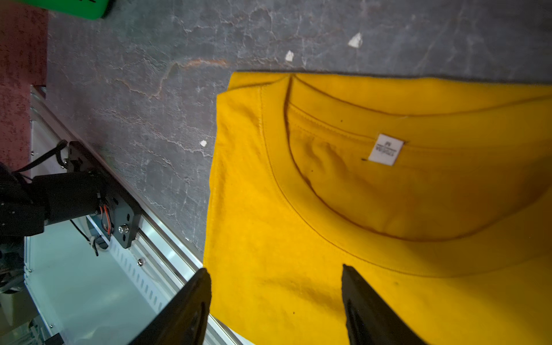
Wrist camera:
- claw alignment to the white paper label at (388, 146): 7.1 centimetres to the right; 4.6 centimetres up
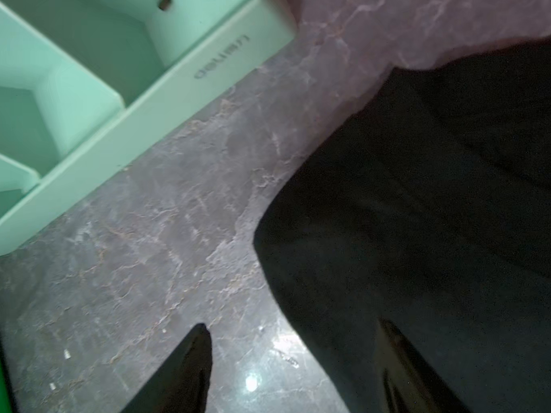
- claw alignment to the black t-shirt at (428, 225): 5.9 centimetres to the right; 2.2 centimetres up
